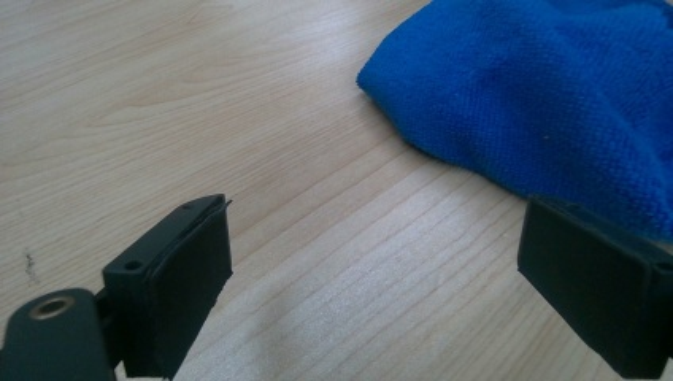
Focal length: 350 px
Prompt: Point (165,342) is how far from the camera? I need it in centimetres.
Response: 6.4 cm

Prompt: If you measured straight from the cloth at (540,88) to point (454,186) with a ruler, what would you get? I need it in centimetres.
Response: 5.0 cm

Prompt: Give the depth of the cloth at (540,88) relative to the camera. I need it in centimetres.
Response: 12.4 cm

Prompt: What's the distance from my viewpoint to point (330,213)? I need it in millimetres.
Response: 147 mm

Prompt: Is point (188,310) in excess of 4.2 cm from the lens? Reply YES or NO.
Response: YES

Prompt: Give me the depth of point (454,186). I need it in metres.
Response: 0.151 m

